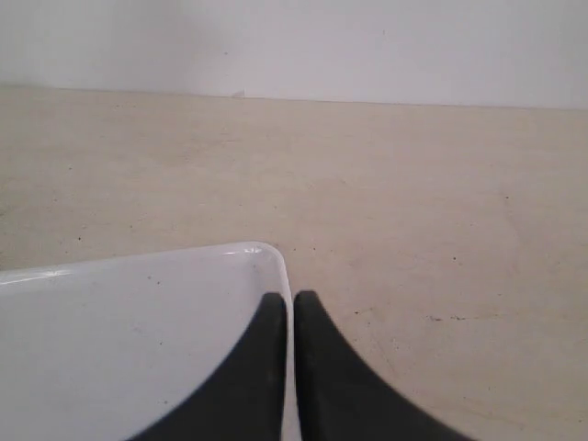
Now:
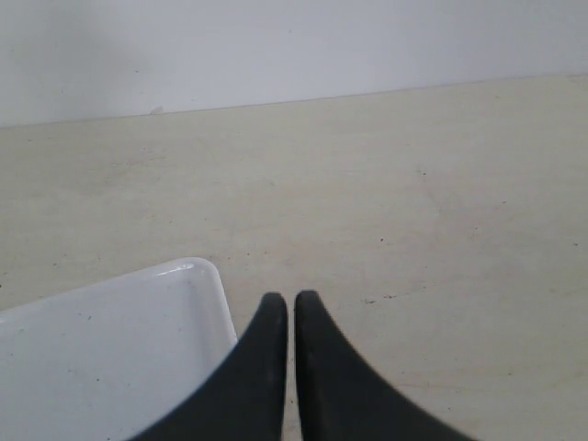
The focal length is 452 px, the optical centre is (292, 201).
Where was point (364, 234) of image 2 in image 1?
[435, 249]
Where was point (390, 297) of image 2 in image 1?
[458, 318]
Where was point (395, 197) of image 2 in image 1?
[472, 217]
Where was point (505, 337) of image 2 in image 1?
[579, 383]
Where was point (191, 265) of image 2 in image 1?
[258, 250]
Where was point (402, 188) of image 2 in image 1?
[481, 209]
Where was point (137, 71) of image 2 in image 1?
[227, 53]
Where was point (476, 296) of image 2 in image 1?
[551, 334]
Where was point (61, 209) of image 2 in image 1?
[140, 176]
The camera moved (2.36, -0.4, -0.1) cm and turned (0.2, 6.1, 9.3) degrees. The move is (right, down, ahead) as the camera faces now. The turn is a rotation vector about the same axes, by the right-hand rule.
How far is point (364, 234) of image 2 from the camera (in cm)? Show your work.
Same point in image 1: (435, 249)
Lens distortion: small
Without the rotation = (435, 249) rotated by (-0.2, -6.1, -9.3) degrees = (390, 230)
Disparity in x = 390 - 364 = 26 px
Pixels from centre = 390 - 292 = 98 px
Depth = (focal length * move right - pixels from centre * move ahead) / disparity = (452 * 2.36 - 98 * (-0.1)) / 26 = (1066.72 - (-9.8)) / 26 = 1076.52 / 26 = 41.4 cm
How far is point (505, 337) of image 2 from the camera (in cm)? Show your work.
Same point in image 1: (579, 383)
Lens distortion: small
Without the rotation = (579, 383) rotated by (-0.2, -6.1, -9.3) degrees = (540, 332)
Disparity in x = 540 - 505 = 35 px
Pixels from centre = 540 - 292 = 248 px
Depth = (focal length * move right - pixels from centre * move ahead) / disparity = (452 * 2.36 - 248 * (-0.1)) / 35 = (1066.72 - (-24.8)) / 35 = 1091.52 / 35 = 31.2 cm
